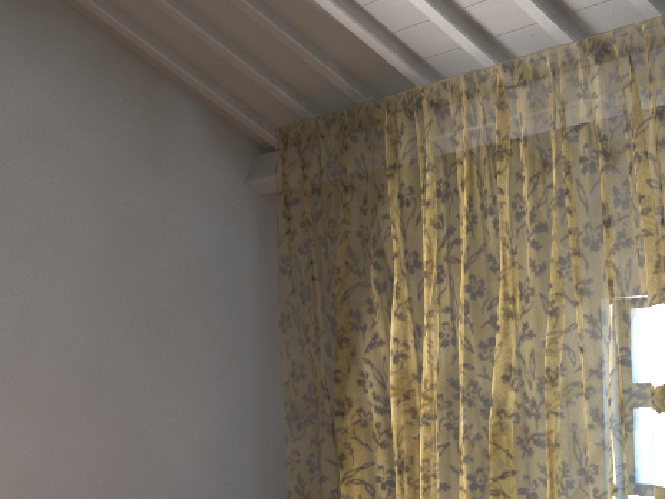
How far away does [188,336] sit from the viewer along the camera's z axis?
6.80 metres

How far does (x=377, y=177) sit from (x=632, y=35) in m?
4.10

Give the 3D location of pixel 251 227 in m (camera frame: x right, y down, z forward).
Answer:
(-0.46, -0.12, 7.14)

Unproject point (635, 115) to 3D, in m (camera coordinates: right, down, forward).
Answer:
(4.79, -2.11, 20.58)

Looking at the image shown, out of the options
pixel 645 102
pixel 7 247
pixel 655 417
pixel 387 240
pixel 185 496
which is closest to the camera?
pixel 7 247

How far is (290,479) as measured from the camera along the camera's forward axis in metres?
17.0

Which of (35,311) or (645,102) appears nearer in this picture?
(35,311)

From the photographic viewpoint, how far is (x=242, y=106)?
22.4ft

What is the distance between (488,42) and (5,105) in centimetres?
239

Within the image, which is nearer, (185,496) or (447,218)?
(185,496)

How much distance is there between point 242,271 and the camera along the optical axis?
7.07 m

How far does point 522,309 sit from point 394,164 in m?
11.3

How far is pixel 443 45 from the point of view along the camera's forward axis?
5740mm

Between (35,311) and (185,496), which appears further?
(185,496)

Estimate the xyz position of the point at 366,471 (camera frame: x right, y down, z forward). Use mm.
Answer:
(434, 2872, 16433)

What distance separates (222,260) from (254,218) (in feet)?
1.08

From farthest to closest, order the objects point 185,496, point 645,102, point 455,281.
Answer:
point 455,281, point 645,102, point 185,496

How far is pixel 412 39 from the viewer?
578 cm

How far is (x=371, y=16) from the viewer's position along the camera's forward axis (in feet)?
18.8

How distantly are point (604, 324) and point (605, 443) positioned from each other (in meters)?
1.28

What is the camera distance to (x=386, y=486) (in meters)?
16.1

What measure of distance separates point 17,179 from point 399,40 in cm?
200

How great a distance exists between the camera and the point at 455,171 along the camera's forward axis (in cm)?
1583
